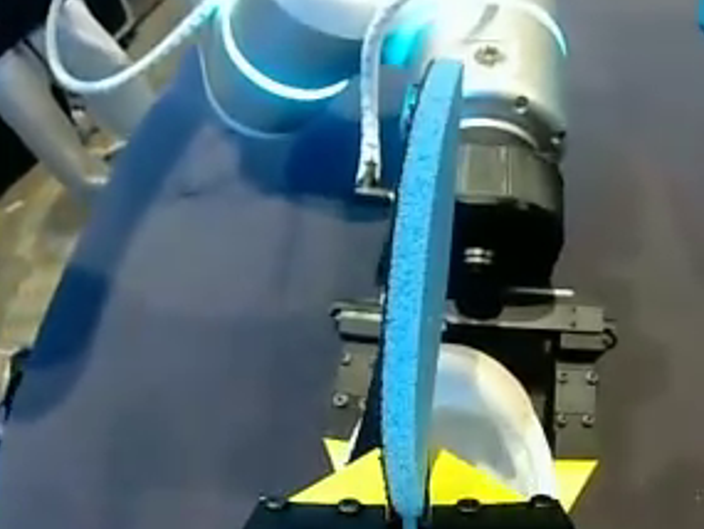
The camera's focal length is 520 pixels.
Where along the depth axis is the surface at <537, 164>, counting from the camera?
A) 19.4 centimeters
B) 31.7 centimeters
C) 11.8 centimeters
A) 19.4 centimeters
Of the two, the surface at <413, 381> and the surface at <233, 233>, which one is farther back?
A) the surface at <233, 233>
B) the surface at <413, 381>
A) the surface at <233, 233>
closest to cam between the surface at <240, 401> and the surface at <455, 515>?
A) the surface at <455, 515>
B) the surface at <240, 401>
A) the surface at <455, 515>
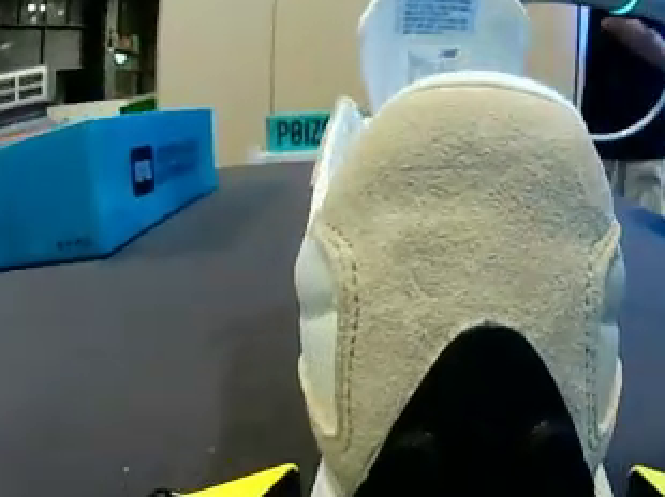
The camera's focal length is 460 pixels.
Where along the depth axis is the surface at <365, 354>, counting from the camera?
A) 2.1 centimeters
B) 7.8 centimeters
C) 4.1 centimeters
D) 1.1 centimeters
B) 7.8 centimeters
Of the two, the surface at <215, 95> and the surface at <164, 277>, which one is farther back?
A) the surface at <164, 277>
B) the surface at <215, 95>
B) the surface at <215, 95>
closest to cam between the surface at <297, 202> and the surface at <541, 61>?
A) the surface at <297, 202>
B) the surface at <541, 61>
A) the surface at <297, 202>
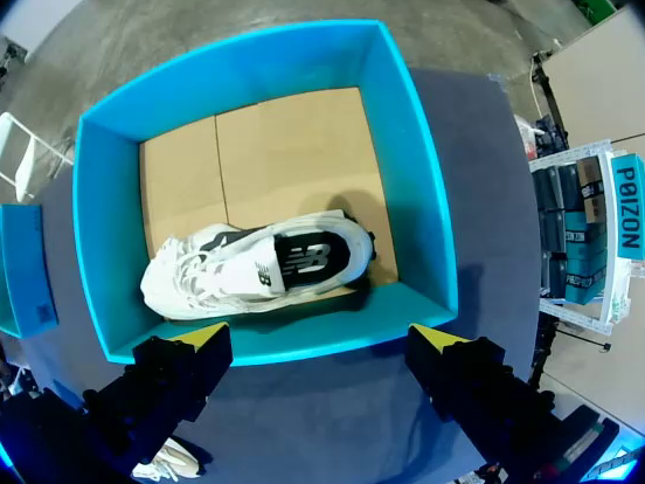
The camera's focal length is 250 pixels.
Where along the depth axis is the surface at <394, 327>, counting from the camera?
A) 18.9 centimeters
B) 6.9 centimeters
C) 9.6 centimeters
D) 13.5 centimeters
A) 18.9 centimeters
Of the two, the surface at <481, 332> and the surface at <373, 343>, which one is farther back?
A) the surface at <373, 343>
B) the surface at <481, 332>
B) the surface at <481, 332>
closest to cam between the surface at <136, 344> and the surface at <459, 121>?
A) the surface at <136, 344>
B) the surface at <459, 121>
A) the surface at <136, 344>
